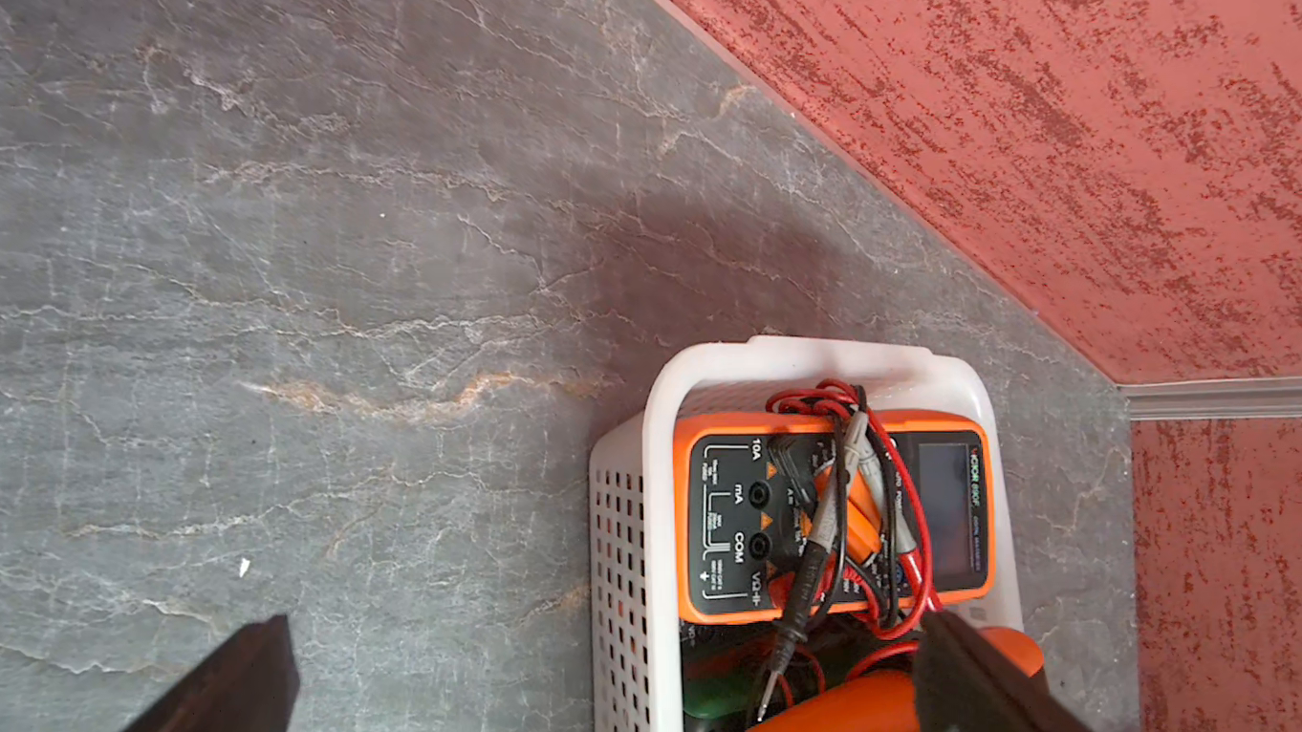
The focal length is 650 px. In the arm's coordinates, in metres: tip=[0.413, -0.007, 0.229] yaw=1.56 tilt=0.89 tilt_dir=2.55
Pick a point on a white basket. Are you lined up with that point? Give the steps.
White basket: at (717, 377)
Going straight down, the gripper lands at: (308, 522)
Error right in the image ≈ 0.135 m
Error up in the image ≈ 0.054 m
Image right, in the arm's axes = (cos(yaw), sin(yaw)) = (cos(1.56), sin(1.56)) = (0.011, 1.000)
Image up, in the arm's axes = (-sin(yaw), cos(yaw)) = (-1.000, 0.011)
Move = error right · image right + error up · image up = 0.135 · (0.011, 1.000) + 0.054 · (-1.000, 0.011) = (-0.053, 0.136) m
Goal = tip + move = (0.413, -0.007) + (-0.053, 0.136) = (0.360, 0.129) m
Length of the move = √((-0.053)² + 0.136²) = 0.146 m
Lined up (within 0.02 m)? 0.146 ≥ 0.02, so no
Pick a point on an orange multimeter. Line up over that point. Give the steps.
Orange multimeter: at (749, 458)
Going straight down, the gripper lands at: (308, 522)
Error right in the image ≈ 0.145 m
Error up in the image ≈ 0.025 m
Image right, in the arm's axes = (cos(yaw), sin(yaw)) = (cos(1.56), sin(1.56)) = (0.011, 1.000)
Image up, in the arm's axes = (-sin(yaw), cos(yaw)) = (-1.000, 0.011)
Move = error right · image right + error up · image up = 0.145 · (0.011, 1.000) + 0.025 · (-1.000, 0.011) = (-0.023, 0.145) m
Goal = tip + move = (0.413, -0.007) + (-0.023, 0.145) = (0.390, 0.138) m
Length of the move = √((-0.023)² + 0.145²) = 0.147 m
Lined up already (within 0.02 m)? 0.147 ≥ 0.02, so no
